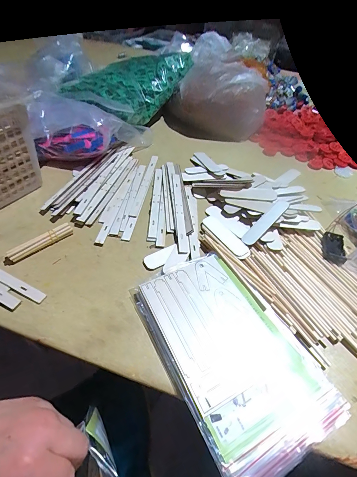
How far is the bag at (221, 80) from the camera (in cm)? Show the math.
Opposite edges: (226, 38), (179, 132)
True size ≈ 28.1 cm
Size in the image = √((226 - 179)² + (132 - 38)²) = 105 px
Focal length ≈ 260 px
Distance from the camera = focal length · true size / size in the image = 260 · 28.1 / 105 = 69.6 cm
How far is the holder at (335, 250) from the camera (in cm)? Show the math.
Opposite edges: (332, 232), (337, 265)
True size ≈ 5.8 cm
Size in the image = √((337 - 332)² + (265 - 232)²) = 33 px
Distance from the camera = focal length · true size / size in the image = 260 · 5.8 / 33 = 45.7 cm
